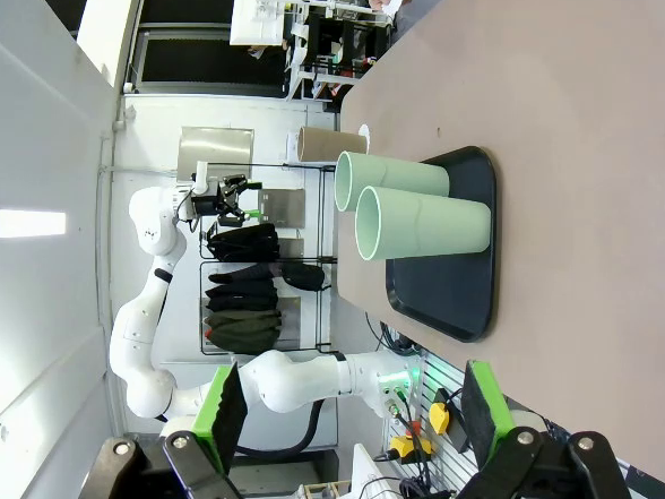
In this image, the depth of pixel column 612, row 299 is roughly 0.31 metres.
Of the pair pixel column 184, row 79 and pixel column 57, row 65, the one farther out is pixel column 184, row 79.
Pixel column 326, row 62 and pixel column 200, row 276 sit about 2.46 metres from each other.
Along the camera's viewing axis, pixel column 28, row 151 is 2.09 metres out.
Of pixel column 48, row 168 and pixel column 200, row 276, the one sitting further away is pixel column 200, row 276.
